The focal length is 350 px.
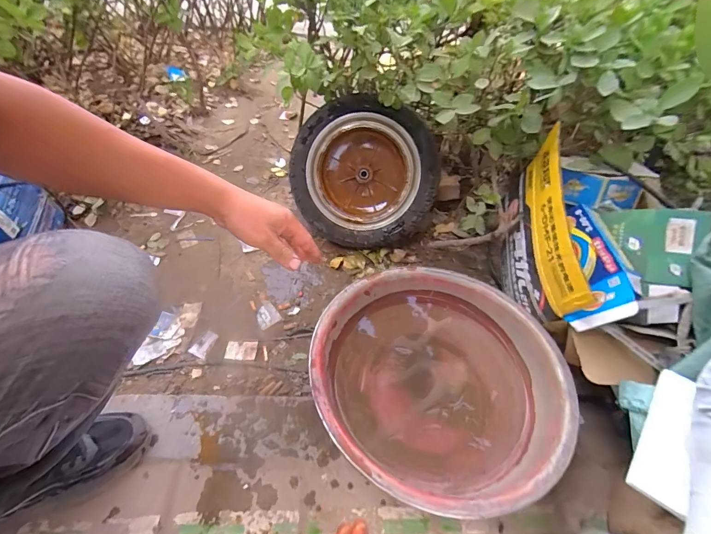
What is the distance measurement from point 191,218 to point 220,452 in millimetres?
610

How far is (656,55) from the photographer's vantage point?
61.3cm

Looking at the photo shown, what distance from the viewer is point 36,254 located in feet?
0.870

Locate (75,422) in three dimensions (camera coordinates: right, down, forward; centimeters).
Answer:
(-26.5, 14.7, 33.7)

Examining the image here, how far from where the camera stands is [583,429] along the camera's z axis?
0.656 m

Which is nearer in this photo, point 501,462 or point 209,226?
point 501,462

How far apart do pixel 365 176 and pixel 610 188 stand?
1.643 feet

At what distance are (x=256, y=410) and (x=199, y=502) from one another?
0.146m

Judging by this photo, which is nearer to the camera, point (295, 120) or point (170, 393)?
point (170, 393)

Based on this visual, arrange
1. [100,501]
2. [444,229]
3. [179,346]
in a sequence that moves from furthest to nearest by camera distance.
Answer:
[444,229] > [179,346] > [100,501]

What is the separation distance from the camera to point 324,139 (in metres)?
0.826

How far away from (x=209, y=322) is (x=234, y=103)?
3.206ft

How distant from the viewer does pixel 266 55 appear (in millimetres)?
1506

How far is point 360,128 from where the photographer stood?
82.0 centimetres

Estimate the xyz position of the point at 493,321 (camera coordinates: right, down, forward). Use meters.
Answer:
(0.265, 0.104, 0.684)

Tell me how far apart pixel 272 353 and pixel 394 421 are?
269 millimetres

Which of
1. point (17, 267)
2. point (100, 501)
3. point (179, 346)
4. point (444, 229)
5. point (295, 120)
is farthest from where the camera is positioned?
point (295, 120)

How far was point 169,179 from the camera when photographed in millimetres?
381

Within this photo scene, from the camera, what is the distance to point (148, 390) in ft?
2.090

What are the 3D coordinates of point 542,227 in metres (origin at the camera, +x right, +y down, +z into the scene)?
(0.312, -0.066, 0.588)

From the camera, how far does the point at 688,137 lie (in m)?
0.598

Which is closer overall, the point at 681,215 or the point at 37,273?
the point at 37,273

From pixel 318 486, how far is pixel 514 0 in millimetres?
945
